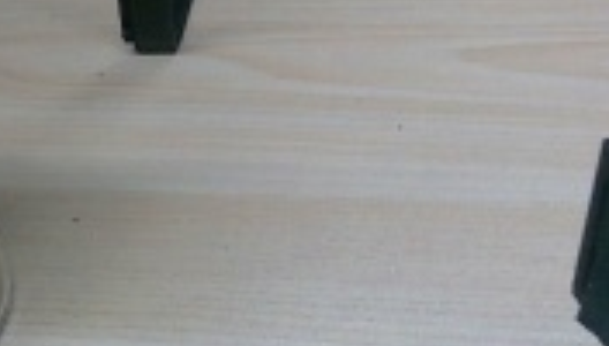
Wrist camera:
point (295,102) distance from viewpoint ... 0.221 m
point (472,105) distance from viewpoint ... 0.221 m
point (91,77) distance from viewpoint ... 0.231 m
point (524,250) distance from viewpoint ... 0.180 m
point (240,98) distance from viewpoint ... 0.222 m
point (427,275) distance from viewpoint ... 0.174 m
